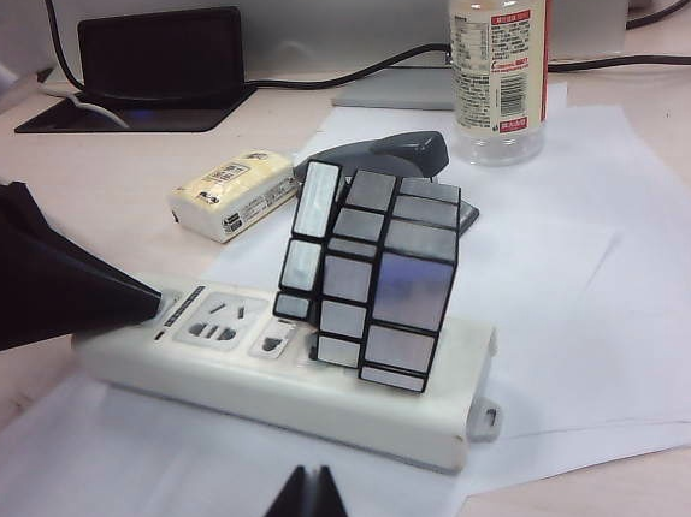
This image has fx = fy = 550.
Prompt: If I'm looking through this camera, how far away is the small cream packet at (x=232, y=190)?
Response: Somewhere near 37.5 centimeters.

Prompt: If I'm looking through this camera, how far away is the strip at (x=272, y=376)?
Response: Somewhere near 22.5 centimeters.

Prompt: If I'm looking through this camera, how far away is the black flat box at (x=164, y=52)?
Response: Somewhere near 63.0 centimeters.

